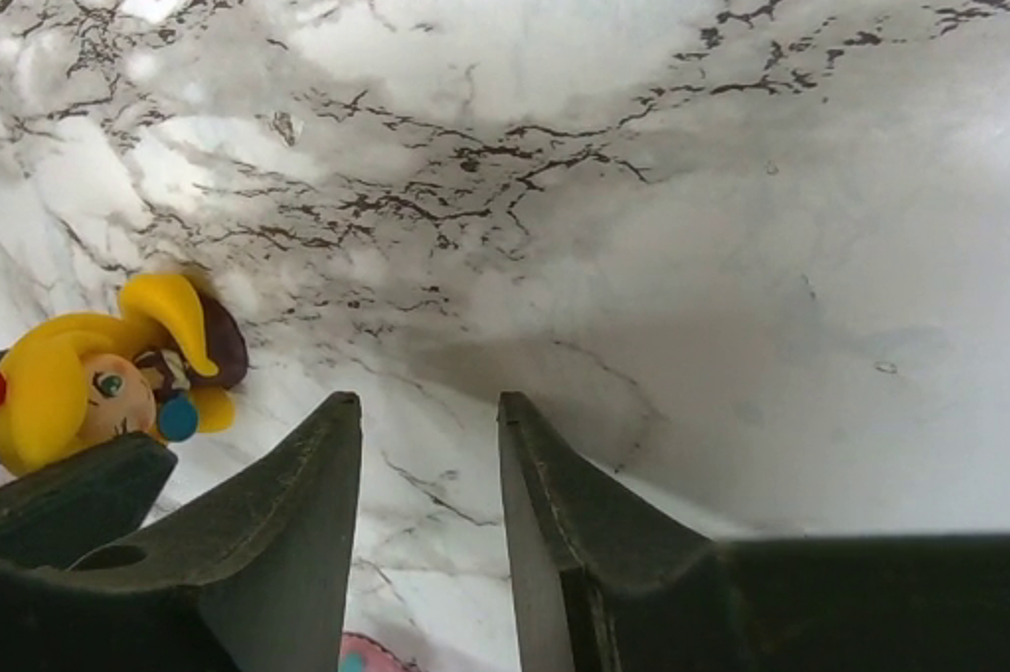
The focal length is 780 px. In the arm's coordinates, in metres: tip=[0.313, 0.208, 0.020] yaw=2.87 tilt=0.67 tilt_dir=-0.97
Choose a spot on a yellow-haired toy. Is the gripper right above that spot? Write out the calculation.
Yellow-haired toy: pixel (89, 376)
Where the gripper would land: (459, 386)
Gap right in the picture ≈ -0.064 m
Gap up in the picture ≈ 0.003 m
Picture right, in the arm's axes = (cos(yaw), sin(yaw)) = (cos(2.87), sin(2.87)) = (-0.963, 0.268)
Picture up, in the arm's axes = (-sin(yaw), cos(yaw)) = (-0.268, -0.963)
Move = gap right × picture right + gap up × picture up = -0.064 × (-0.963, 0.268) + 0.003 × (-0.268, -0.963) = (0.061, -0.020) m
Target = tip + move = (0.313, 0.208) + (0.061, -0.020) = (0.374, 0.188) m
Distance to move = √(0.061² + (-0.020)²) = 0.064 m
Lined up (within 0.02 m)? 0.064 ≥ 0.02, so no
